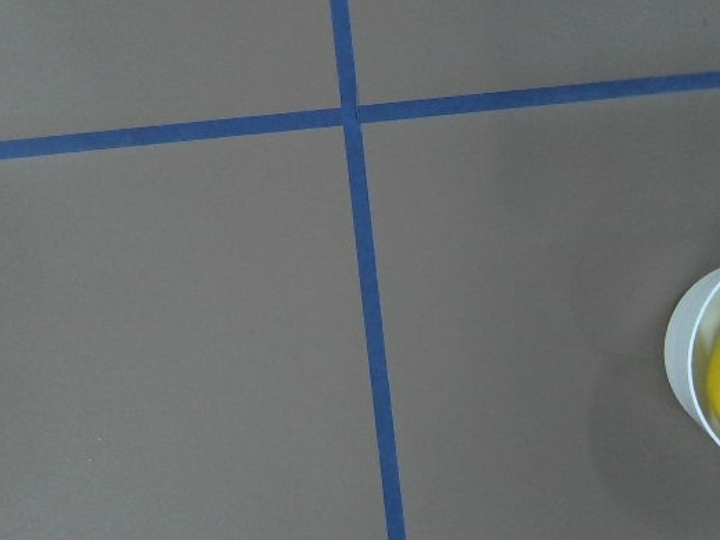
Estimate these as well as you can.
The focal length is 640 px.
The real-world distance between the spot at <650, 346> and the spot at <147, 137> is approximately 30.7 centimetres.
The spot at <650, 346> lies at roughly 37.2 centimetres from the camera.
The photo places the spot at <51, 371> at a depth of 35.2 centimetres.
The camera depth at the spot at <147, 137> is 35.4 centimetres.
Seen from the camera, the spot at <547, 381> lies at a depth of 36.9 centimetres.
